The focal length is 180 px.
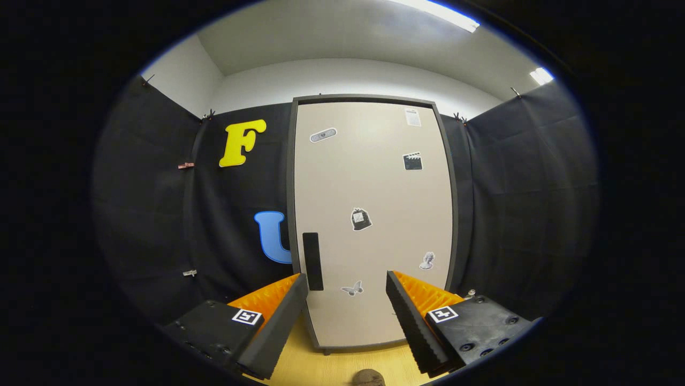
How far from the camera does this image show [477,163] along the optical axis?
0.853m

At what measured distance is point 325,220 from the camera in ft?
1.048

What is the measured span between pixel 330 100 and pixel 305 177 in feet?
0.717

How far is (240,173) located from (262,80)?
31.00 inches

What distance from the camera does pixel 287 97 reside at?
0.828m

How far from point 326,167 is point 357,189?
75mm

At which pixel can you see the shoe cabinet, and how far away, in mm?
[369, 215], 323 mm

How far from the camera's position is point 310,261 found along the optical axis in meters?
0.311

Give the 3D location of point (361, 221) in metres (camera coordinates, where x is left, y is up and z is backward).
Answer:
(-0.027, -0.046, -0.322)

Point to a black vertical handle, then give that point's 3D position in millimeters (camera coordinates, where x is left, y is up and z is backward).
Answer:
(312,261), at (65, -135, -311)

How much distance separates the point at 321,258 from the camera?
31.3 centimetres

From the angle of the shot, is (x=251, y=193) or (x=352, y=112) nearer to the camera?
(x=352, y=112)

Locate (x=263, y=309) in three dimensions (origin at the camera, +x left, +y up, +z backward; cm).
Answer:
(5.2, -7.7, -7.9)

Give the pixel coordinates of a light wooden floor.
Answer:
(332, 368)

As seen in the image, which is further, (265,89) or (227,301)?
(265,89)

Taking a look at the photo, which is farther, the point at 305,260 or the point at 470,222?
the point at 470,222

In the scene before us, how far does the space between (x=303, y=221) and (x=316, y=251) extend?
68mm

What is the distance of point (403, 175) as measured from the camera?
1.079 ft

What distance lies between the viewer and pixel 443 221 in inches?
12.72

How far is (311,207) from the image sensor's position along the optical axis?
0.320 m
